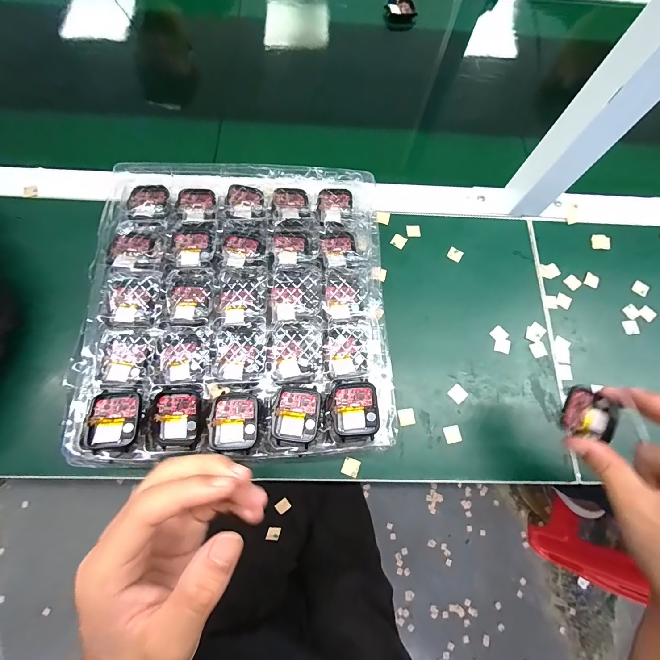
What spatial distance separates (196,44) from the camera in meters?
1.064

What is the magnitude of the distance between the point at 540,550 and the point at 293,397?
3.578 feet

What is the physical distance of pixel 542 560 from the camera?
93.1 cm

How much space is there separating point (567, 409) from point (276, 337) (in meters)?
0.244

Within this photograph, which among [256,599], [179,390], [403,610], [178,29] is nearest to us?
[179,390]

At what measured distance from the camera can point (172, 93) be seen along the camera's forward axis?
113.0 cm

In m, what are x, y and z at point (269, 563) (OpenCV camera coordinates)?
(-0.072, 0.275, 0.378)

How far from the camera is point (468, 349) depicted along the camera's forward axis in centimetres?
34.4

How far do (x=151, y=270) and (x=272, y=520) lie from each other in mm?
311

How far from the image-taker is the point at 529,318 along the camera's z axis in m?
0.355

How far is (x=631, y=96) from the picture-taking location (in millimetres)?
254

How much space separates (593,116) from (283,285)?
30.6 centimetres

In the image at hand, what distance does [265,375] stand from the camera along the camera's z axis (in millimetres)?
278

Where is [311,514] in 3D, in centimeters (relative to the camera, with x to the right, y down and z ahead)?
(-2.4, 23.4, 40.8)

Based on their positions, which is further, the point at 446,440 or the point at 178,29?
the point at 178,29

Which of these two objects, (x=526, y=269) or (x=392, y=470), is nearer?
(x=392, y=470)

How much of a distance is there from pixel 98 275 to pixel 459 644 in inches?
47.11

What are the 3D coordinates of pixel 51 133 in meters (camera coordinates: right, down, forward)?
(-0.645, -0.455, 0.742)

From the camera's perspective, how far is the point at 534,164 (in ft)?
1.143

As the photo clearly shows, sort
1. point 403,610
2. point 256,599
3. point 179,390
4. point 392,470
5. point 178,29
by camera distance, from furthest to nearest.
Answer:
point 178,29 > point 403,610 > point 256,599 > point 392,470 > point 179,390

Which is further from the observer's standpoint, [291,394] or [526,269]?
[526,269]

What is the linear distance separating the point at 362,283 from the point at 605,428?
0.748 feet

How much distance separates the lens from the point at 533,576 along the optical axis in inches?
36.35
